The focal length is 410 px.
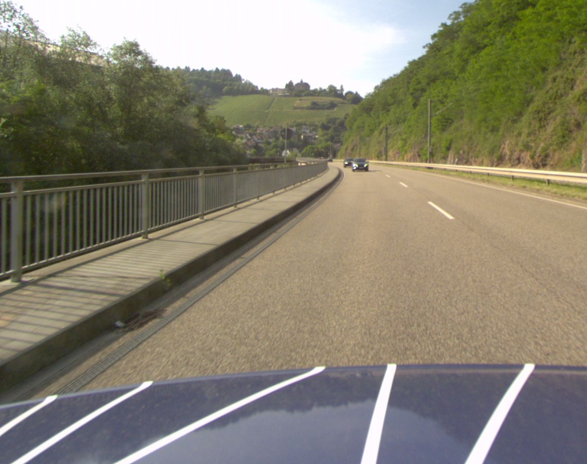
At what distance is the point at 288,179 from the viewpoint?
19407 mm

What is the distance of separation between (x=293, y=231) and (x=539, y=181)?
1060 centimetres

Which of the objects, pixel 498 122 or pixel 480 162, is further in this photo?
pixel 480 162

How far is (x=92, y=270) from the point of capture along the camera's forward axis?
22.1 ft

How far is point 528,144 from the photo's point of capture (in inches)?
1173

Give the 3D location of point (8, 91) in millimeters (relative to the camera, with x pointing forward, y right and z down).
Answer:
(29874, -17481, -9247)

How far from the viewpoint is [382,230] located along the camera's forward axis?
9407 mm

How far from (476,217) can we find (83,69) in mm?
40116

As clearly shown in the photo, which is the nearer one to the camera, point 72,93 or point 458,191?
point 458,191

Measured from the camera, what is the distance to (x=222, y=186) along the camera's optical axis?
1134cm

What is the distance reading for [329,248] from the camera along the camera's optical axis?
8060mm

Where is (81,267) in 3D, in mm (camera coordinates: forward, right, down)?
(6876, -2860, 428)

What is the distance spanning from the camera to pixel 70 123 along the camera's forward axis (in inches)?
1290

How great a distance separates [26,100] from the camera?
29.1m

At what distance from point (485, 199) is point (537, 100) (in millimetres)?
23434

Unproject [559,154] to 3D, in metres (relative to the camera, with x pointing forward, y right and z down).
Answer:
(26.06, 19.58, -5.38)

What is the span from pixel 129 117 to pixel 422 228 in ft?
118

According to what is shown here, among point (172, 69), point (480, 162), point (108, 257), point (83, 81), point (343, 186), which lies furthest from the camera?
point (172, 69)

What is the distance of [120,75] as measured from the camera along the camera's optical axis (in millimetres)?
36003

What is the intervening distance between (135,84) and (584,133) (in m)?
36.1

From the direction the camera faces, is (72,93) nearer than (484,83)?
Yes

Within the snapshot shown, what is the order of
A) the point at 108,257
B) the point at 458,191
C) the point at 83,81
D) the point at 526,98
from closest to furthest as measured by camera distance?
the point at 108,257 → the point at 458,191 → the point at 526,98 → the point at 83,81

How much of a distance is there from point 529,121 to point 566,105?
511 centimetres
